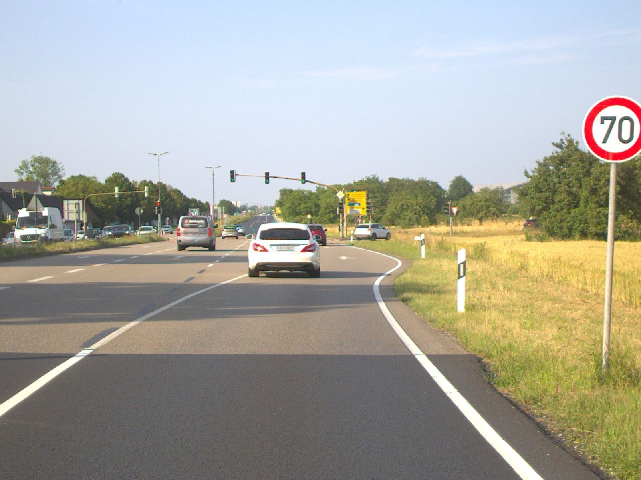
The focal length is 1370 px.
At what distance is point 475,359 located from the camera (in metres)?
14.9

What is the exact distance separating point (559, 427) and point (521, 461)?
1809 millimetres

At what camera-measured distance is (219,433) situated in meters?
9.81

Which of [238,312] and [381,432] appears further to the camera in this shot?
[238,312]

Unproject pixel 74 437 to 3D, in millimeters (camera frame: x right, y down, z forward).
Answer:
(-1714, 1364, 9541)

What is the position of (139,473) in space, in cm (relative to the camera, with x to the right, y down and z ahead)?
(-109, 140, 827)

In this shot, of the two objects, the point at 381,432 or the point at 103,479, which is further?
the point at 381,432

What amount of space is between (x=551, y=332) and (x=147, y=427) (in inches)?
356

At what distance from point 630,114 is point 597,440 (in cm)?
355

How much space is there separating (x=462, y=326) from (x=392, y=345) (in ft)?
8.77

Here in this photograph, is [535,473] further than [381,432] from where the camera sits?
No

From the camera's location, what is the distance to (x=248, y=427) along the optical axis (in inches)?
398

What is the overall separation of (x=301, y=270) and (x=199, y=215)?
122 feet

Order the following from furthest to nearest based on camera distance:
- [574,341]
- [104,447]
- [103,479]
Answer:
1. [574,341]
2. [104,447]
3. [103,479]

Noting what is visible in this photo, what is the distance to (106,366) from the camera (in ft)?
45.9

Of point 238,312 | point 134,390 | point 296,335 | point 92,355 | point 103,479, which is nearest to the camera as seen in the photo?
point 103,479

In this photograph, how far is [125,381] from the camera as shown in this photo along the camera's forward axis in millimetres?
12711

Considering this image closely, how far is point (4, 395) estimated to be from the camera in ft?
37.9

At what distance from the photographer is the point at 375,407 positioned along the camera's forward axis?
36.6ft

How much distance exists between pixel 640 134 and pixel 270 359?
4873mm

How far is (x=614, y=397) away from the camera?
37.8 feet

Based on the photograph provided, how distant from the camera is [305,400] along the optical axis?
11.6 m

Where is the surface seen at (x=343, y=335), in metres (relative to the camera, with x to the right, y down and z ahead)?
(0.30, 1.25, 18.06)
